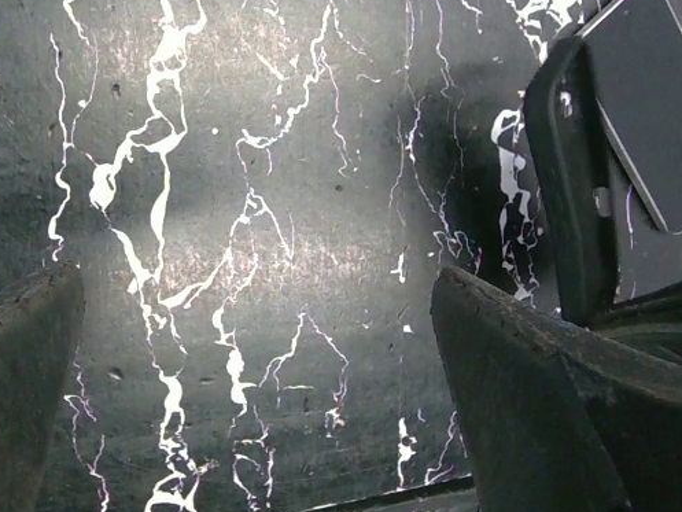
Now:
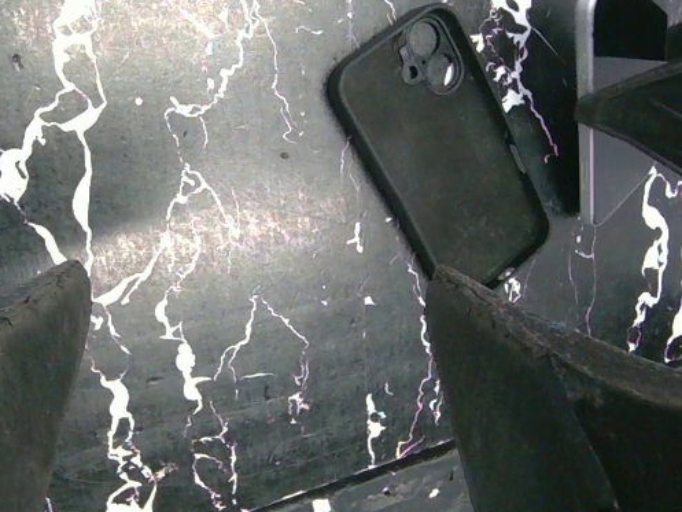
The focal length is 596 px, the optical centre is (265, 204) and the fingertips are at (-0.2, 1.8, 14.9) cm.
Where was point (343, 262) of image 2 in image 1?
[386, 290]
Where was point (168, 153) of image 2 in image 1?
[236, 177]
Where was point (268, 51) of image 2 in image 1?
[331, 94]
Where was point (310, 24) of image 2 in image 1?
[370, 72]
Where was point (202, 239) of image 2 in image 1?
[259, 257]
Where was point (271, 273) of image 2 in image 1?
[318, 294]
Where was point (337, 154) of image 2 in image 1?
[386, 190]
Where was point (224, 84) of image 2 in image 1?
[290, 121]
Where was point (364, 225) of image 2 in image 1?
[407, 258]
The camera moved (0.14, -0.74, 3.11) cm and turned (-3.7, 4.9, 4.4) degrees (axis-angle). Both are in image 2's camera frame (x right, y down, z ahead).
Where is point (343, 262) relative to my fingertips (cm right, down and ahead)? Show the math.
In image 1: (386, 290)
Lens distortion: small
Corrected for the turn = (386, 290) rotated by (3.7, -4.9, -4.4) degrees = (338, 243)
Parallax in y = 243 - 262 = -19 px
Pixels from centre = 243 - 204 = 39 px
Depth = (focal length * move down - pixels from centre * move ahead) / parallax = (596 * (-0.74) - 39 * 3.11) / (-19) = (-441.04 - 121.29) / (-19) = -562.33 / (-19) = 29.6 cm
Right of the camera = (x - centre x) * depth / focal length = (343 - 265) * 29.6 / 596 = 3.9 cm
Down from the camera = (y - centre y) * depth / focal length = (262 - 204) * 29.6 / 596 = 2.9 cm
From the fingertips = (right, down, depth) - fingertips = (3.9, 2.9, 29.6) - (-0.2, 1.8, 14.9) = (4.1, 1.1, 14.7) cm
Would closing now pinch that exact spot? no
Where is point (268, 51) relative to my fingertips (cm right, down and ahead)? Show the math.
In image 1: (331, 94)
Lens distortion: small
Corrected for the turn = (331, 94) rotated by (3.7, -4.9, -4.4) degrees = (270, 52)
Parallax in x = 270 - 268 = 2 px, too small to triangulate
Depth by eye ~ 26.2 cm
Right of the camera = (x - centre x) * depth / focal length = (268 - 265) * 26.2 / 596 = 0.1 cm
Down from the camera = (y - centre y) * depth / focal length = (51 - 204) * 26.2 / 596 = -6.7 cm
From the fingertips = (right, down, depth) - fingertips = (0.1, -6.7, 26.2) - (-0.2, 1.8, 14.9) = (0.3, -8.5, 11.3) cm
Would closing now pinch that exact spot? no
